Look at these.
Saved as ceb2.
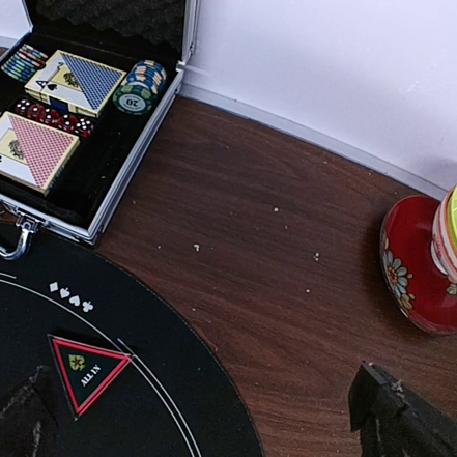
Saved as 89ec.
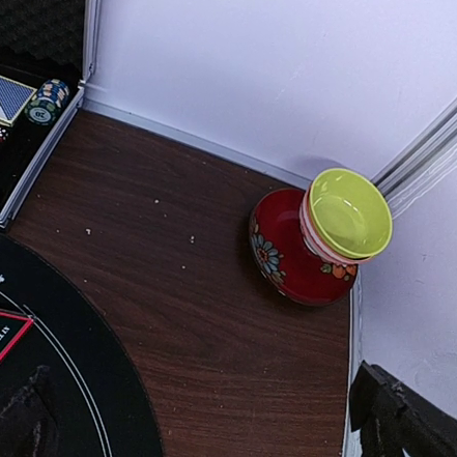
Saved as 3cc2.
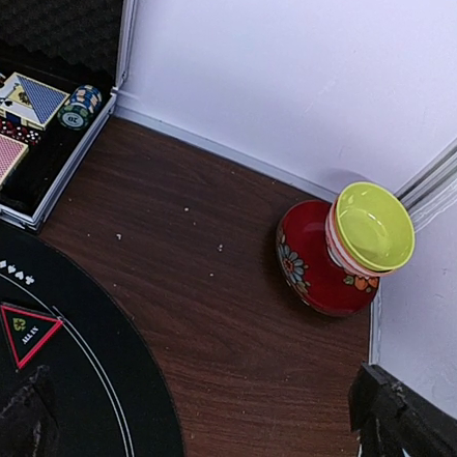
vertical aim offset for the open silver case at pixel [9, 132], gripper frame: 20 millimetres up
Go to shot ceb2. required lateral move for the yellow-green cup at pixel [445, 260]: right
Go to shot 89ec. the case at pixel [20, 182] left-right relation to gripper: left
